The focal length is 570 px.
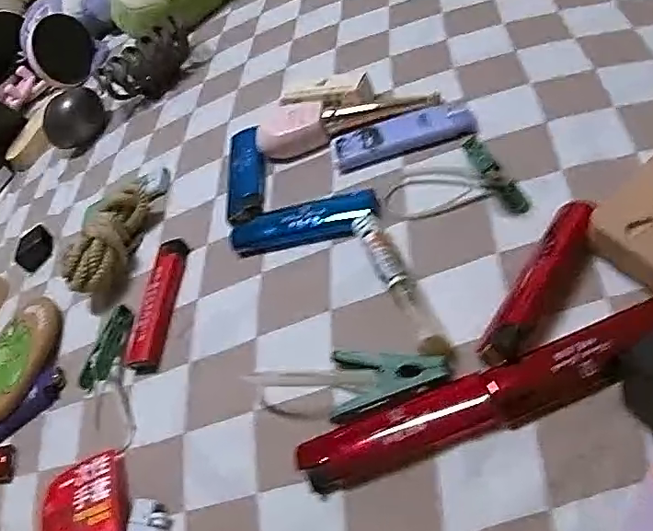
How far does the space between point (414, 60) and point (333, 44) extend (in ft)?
0.254

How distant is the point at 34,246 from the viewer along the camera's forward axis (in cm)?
41.4

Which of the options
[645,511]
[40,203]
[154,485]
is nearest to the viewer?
[645,511]

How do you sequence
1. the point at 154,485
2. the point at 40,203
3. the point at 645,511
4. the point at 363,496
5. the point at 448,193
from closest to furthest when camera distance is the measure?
the point at 645,511
the point at 363,496
the point at 154,485
the point at 448,193
the point at 40,203

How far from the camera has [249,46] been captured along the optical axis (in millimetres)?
458

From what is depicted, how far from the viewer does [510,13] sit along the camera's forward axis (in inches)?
13.90

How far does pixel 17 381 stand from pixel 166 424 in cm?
13.4

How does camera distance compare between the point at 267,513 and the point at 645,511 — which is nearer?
the point at 645,511

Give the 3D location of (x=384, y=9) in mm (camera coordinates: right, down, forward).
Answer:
(36, -201, 411)

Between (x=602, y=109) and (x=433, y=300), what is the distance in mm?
144

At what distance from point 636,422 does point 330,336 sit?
0.137 m

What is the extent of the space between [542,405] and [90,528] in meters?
0.214

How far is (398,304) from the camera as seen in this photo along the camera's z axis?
250 millimetres

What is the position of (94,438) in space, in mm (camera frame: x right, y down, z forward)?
(-131, 87, 287)

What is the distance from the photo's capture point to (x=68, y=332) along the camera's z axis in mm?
351

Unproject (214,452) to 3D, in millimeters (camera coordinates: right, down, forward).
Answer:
(-53, 82, 247)

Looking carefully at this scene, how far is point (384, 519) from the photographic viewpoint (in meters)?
0.196

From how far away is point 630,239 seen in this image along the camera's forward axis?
0.660 feet

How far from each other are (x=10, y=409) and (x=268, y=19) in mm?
367

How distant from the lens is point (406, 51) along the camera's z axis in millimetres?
366

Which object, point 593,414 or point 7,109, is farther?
point 7,109

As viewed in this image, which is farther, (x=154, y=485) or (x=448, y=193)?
(x=448, y=193)

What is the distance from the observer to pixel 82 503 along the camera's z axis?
0.249 m
